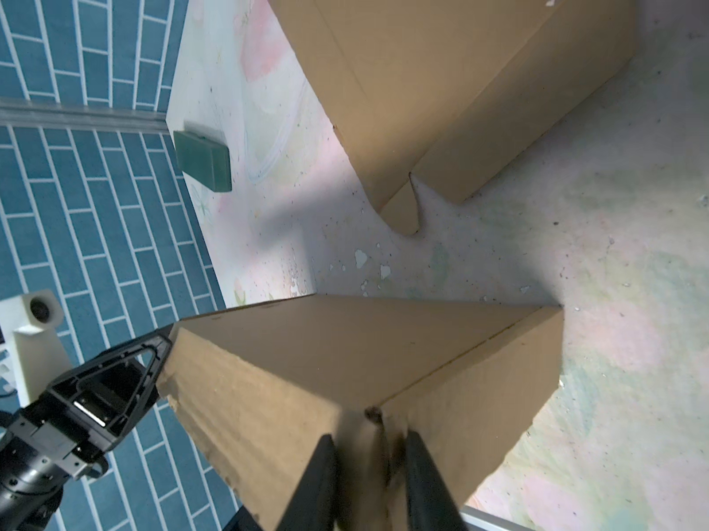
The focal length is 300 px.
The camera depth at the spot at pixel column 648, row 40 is 139mm.
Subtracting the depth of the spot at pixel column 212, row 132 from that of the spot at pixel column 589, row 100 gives -382mm.
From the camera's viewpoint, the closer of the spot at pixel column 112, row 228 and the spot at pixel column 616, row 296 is the spot at pixel column 616, row 296.
